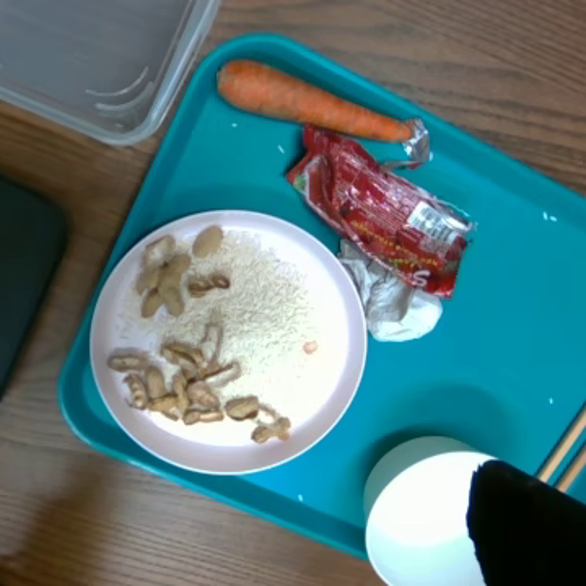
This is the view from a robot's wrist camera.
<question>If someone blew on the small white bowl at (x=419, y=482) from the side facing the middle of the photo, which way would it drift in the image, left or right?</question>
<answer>right</answer>
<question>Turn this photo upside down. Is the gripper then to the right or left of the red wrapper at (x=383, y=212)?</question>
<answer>right</answer>
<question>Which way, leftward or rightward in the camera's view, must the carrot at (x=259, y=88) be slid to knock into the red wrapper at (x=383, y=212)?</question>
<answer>rightward</answer>
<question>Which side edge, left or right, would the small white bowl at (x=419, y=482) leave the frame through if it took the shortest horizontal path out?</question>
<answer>right</answer>
